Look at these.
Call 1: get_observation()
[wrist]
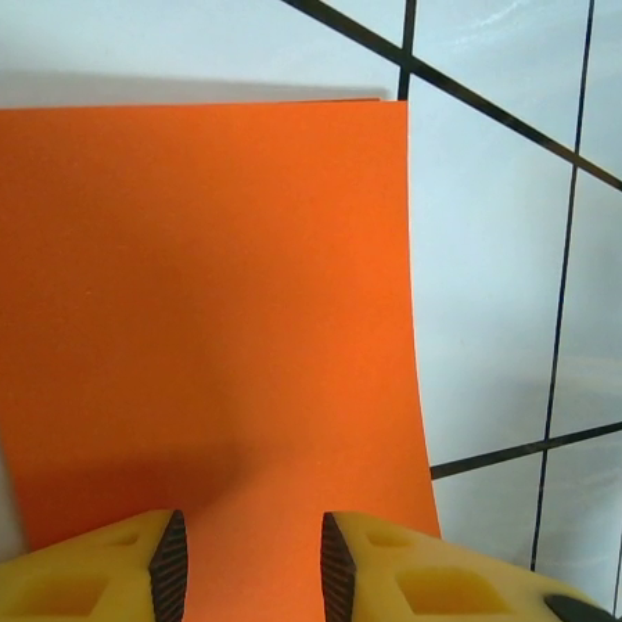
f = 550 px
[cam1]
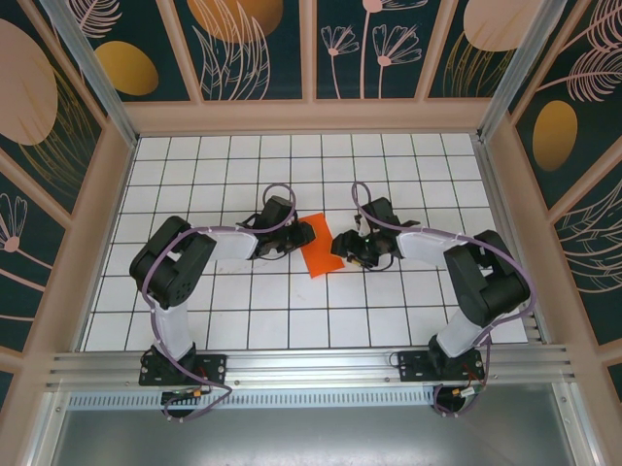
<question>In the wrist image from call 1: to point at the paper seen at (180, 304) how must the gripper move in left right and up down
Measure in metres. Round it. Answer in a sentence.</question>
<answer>Aligning the claw with the paper seen at (180, 304) in the gripper frame takes 0.01 m to the left and 0.04 m up.</answer>
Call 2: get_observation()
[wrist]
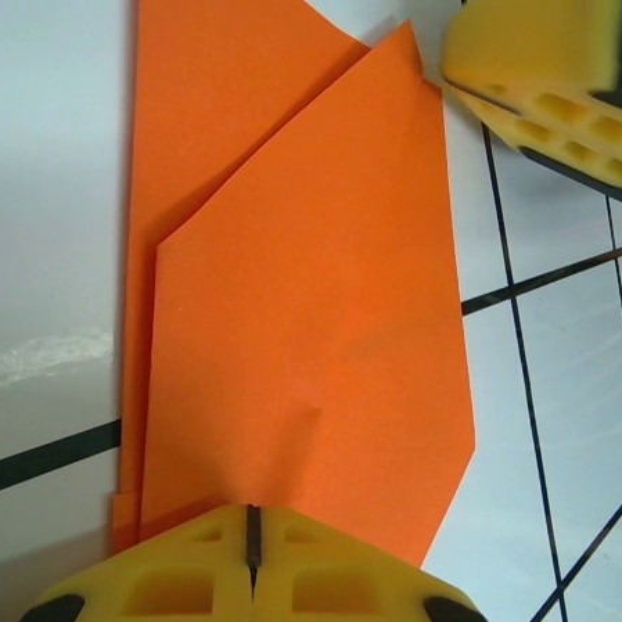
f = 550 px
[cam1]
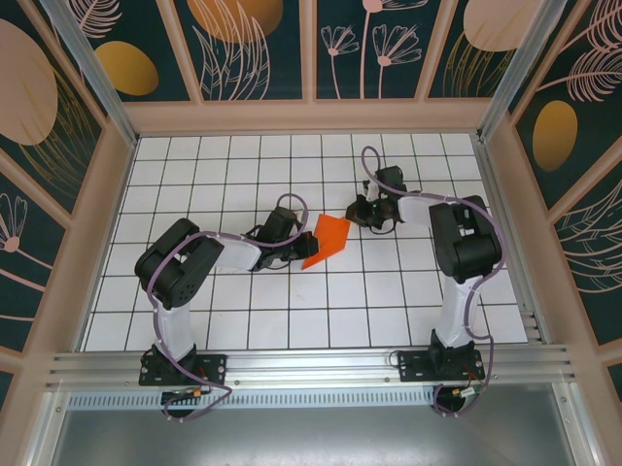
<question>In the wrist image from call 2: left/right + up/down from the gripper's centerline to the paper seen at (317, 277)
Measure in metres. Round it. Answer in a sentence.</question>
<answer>You point straight at the paper seen at (317, 277) after moving 0.01 m to the right and 0.03 m up.</answer>
